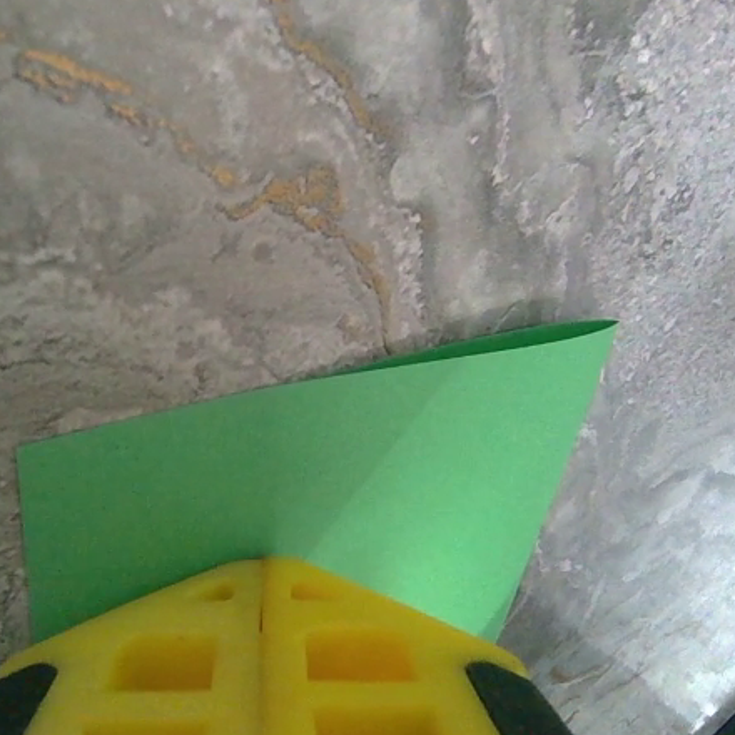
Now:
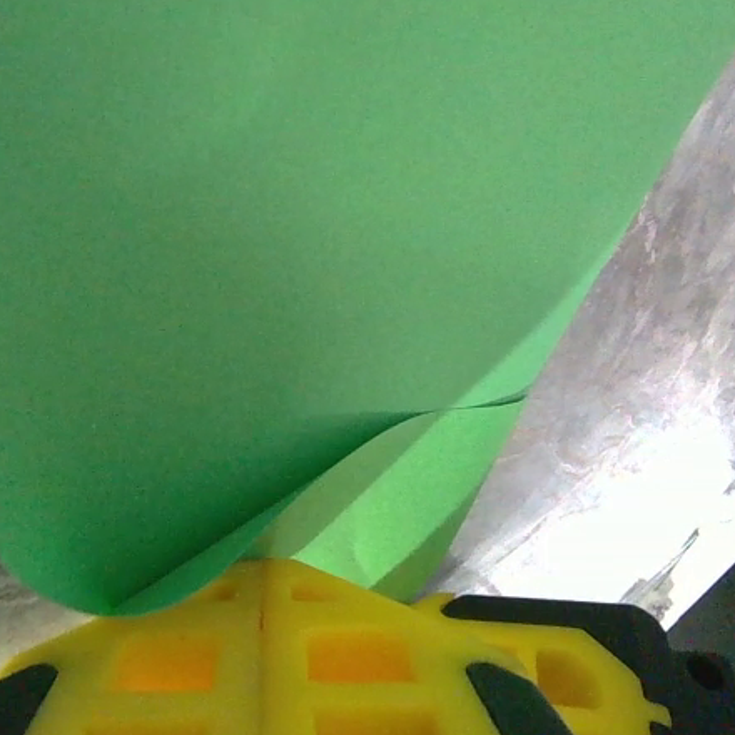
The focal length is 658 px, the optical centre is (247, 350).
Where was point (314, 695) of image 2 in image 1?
on the gripper
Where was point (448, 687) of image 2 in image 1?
on the gripper
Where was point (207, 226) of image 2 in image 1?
out of view
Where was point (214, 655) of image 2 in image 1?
on the gripper
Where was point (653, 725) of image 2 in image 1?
out of view
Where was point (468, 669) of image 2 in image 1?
on the gripper
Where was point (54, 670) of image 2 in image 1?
on the gripper
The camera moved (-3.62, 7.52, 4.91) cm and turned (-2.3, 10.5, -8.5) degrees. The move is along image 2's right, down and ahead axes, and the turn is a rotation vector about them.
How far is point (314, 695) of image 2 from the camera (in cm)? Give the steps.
Match in image 1: it moves with the camera, so can't triangulate
Depth by eye ≈ 5.8 cm
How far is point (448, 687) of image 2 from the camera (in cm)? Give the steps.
Match in image 1: it moves with the camera, so can't triangulate
Depth by eye ≈ 5.8 cm
